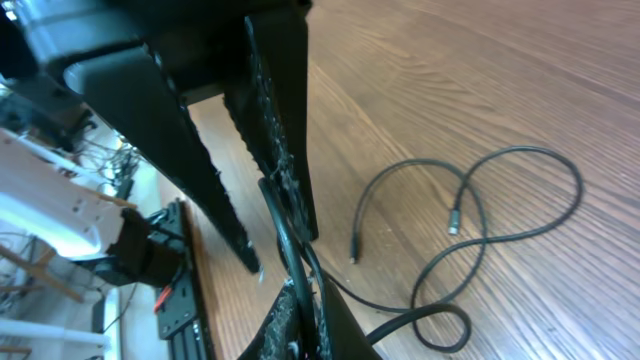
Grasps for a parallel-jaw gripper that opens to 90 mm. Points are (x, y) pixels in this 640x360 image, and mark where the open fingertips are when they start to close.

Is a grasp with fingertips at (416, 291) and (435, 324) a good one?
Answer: No

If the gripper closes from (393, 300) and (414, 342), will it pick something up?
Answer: Yes

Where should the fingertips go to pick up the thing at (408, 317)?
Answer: [[392, 308], [408, 337]]

